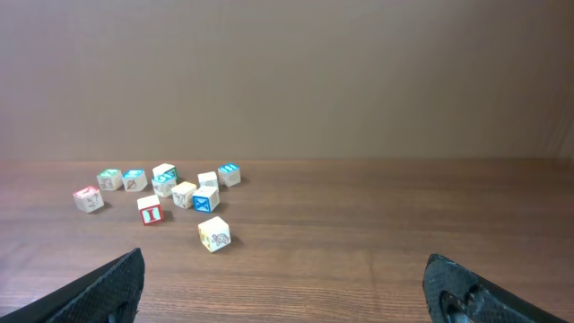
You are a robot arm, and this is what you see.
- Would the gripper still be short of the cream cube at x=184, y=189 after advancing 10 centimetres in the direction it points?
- Yes
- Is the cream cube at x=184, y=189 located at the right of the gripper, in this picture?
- No
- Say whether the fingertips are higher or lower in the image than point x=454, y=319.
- Higher
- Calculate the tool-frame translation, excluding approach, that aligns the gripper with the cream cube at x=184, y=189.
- Left by 16.4 centimetres and down by 16.7 centimetres
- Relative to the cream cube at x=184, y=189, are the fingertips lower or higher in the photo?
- Lower
